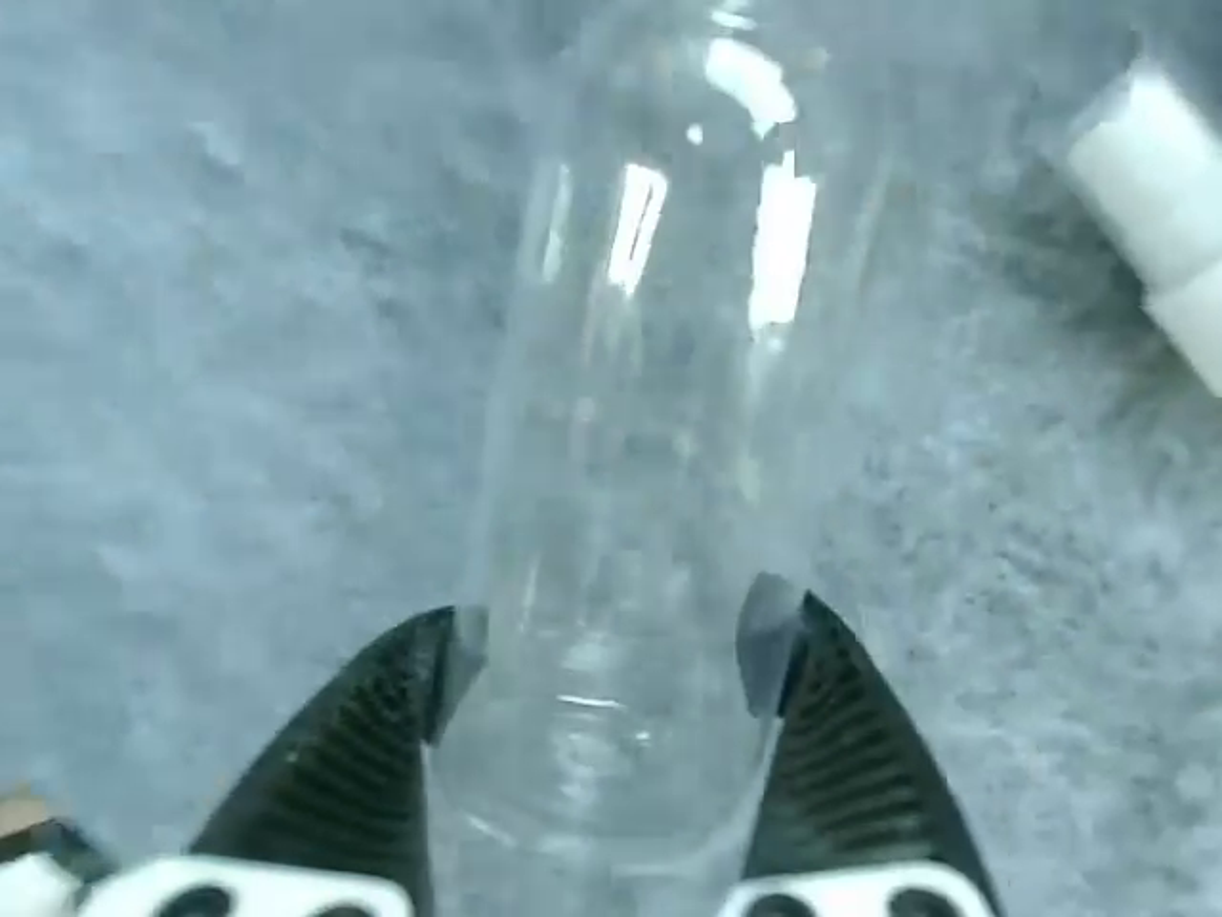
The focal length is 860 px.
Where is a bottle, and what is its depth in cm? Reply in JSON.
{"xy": [711, 186], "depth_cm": 12.3}
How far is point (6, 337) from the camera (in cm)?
15.3
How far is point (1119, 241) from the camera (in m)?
0.117
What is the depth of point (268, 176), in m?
0.143
